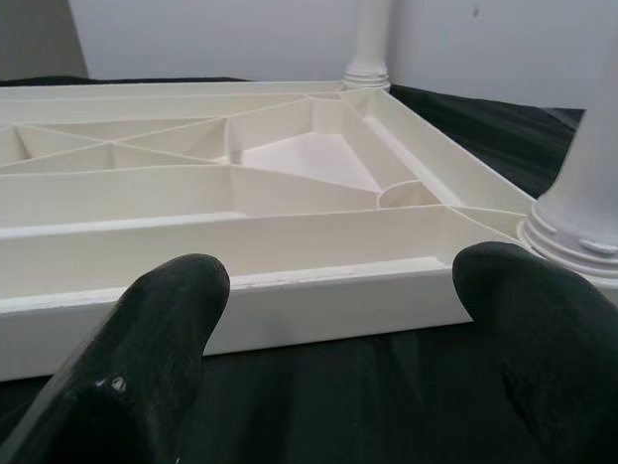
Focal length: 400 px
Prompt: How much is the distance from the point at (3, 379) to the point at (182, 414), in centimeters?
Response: About 10.7 cm apart.

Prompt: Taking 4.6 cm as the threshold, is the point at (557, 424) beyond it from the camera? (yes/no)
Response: Yes.

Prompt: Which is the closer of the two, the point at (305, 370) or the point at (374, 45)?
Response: The point at (305, 370) is closer.

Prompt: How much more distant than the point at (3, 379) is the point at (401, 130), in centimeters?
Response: Just about 21.5 cm.

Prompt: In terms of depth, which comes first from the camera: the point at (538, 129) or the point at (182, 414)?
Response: The point at (182, 414) is in front.

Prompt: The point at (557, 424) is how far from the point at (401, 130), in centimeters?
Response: About 31.8 cm.

